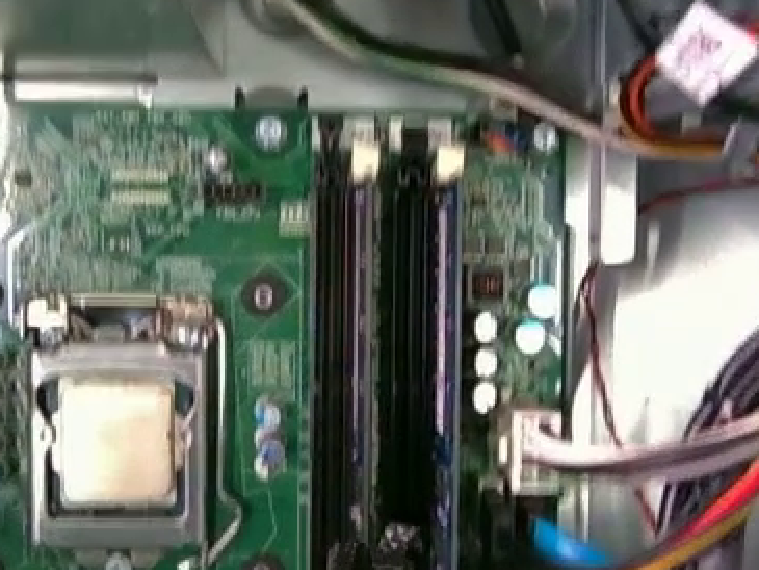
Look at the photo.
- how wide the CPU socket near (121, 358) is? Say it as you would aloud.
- two inches
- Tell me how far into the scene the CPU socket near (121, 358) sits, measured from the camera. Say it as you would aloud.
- eight inches
